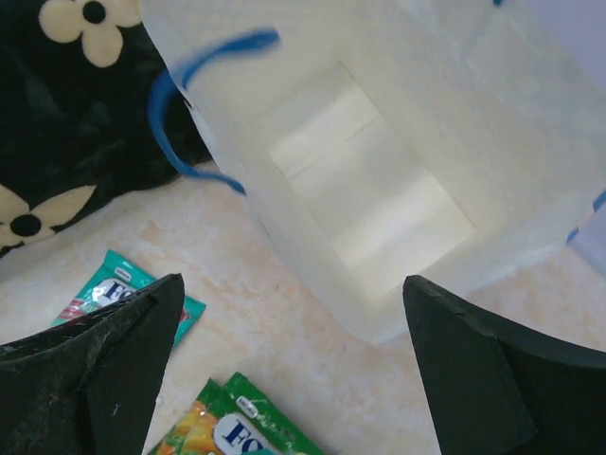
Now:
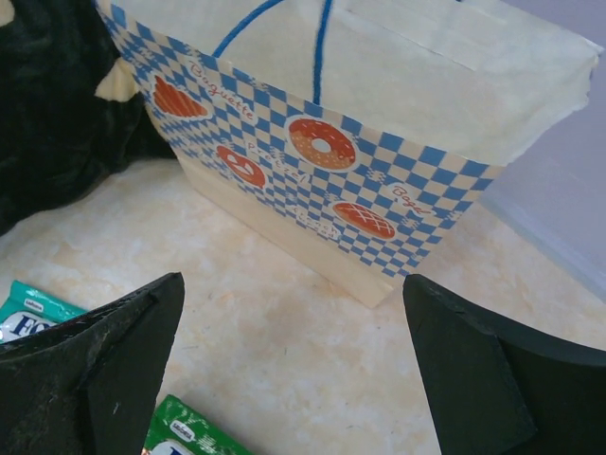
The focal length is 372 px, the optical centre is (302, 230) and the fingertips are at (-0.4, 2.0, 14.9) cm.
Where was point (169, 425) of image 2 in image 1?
[236, 399]
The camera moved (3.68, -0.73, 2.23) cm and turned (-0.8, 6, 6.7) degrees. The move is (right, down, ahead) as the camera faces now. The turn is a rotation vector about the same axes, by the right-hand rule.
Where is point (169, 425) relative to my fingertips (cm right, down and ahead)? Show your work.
Match in image 1: (236, 399)
Lens distortion: small
With the camera's turn undone = (236, 399) rotated by (0.8, -6, -6.7) degrees = (216, 405)
Disparity in x = 216 − 169 = 47 px
Pixels from centre = 216 − 302 = -86 px
Depth = (focal length × move right − pixels from centre × move ahead) ÷ disparity = (372 × 3.68 − (-86) × 2.23) ÷ 47 = (1368.96 − (-191.78)) ÷ 47 = 1560.74 ÷ 47 = 33.2 cm
Right of the camera ≈ -12.0 cm
Down from the camera ≈ 17.5 cm
From the fingertips = (right, down, depth) − fingertips = (-12.0, 17.5, 33.2) − (-0.4, 2.0, 14.9) = (-11.6, 15.5, 18.3) cm
Between the fingers? no
